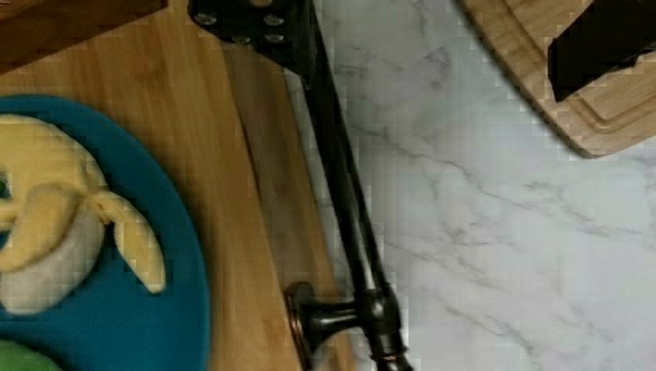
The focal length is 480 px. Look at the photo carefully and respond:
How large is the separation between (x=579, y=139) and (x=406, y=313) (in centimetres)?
18.3

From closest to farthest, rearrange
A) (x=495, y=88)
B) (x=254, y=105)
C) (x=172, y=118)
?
(x=172, y=118), (x=254, y=105), (x=495, y=88)

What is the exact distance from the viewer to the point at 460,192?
0.38m

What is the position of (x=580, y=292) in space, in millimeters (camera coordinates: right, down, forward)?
(181, 83, 353)

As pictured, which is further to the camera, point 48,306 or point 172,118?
point 172,118

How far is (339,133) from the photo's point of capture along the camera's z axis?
0.31 metres

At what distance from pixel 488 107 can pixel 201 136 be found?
0.723 feet

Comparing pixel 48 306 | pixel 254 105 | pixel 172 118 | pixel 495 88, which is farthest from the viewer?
pixel 495 88

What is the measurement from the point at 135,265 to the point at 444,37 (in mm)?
281

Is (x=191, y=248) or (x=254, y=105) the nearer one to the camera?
(x=191, y=248)

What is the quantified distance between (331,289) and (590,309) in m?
0.19

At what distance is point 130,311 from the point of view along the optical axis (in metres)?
0.28

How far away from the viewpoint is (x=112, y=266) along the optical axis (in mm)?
284

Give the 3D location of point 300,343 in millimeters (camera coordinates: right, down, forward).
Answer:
(-20, 96, 280)

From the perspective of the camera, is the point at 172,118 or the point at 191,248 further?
the point at 172,118

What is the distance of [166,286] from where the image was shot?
0.898 ft

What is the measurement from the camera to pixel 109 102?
298 mm

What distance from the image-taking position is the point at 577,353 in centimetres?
35.2

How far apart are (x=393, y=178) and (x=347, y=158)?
9.2 centimetres

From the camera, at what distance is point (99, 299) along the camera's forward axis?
0.28 meters

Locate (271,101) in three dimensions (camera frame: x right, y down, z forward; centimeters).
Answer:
(-4.9, -6.1, 36.8)

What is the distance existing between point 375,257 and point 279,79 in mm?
178

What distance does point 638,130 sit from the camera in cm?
33.7
